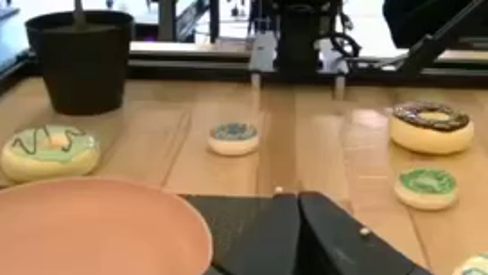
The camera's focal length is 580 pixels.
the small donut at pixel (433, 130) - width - 75 millimeters
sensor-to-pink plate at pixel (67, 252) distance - 392 millimeters
